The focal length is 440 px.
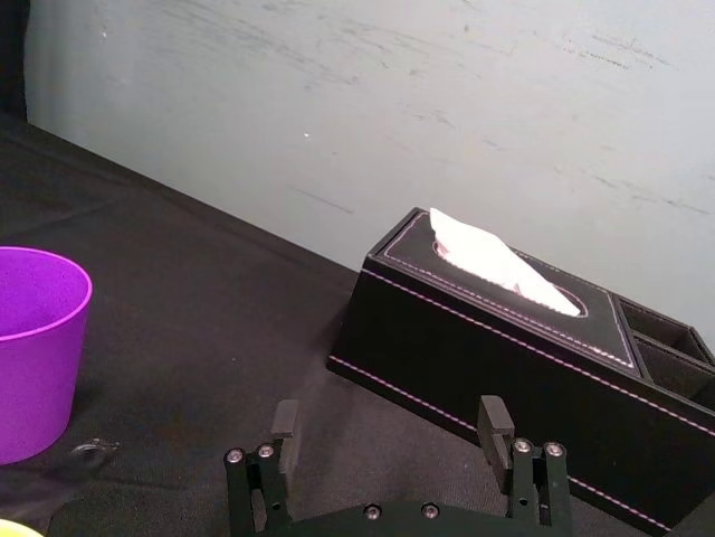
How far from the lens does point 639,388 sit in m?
0.24

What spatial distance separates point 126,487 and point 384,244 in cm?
19.0

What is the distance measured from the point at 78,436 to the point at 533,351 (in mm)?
244

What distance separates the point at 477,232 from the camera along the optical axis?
312 mm

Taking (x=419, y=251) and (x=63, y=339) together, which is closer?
(x=63, y=339)

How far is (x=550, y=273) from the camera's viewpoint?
336 millimetres

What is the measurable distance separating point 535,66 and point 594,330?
1.333 feet

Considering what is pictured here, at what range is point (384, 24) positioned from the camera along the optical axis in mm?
584

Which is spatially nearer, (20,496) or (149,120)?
(20,496)

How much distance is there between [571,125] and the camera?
0.56m

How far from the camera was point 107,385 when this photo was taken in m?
0.24

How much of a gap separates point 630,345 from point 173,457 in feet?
0.90

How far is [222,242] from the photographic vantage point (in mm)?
415

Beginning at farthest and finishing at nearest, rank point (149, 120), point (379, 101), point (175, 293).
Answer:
point (149, 120) > point (379, 101) > point (175, 293)

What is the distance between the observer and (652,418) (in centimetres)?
24.2

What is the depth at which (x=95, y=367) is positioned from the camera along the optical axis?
0.25 meters

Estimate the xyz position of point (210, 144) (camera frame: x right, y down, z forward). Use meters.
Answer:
(-0.257, -0.222, 0.743)

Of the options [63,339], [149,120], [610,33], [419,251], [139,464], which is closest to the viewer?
[63,339]

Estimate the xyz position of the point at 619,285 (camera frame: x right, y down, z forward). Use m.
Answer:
(0.359, 0.014, 0.609)

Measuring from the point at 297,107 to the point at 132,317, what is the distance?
470mm

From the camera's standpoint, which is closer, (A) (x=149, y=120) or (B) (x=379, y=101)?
(B) (x=379, y=101)

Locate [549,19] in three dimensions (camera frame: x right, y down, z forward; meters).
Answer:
(0.224, -0.306, 0.521)

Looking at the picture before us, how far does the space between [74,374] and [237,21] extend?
62.0 cm
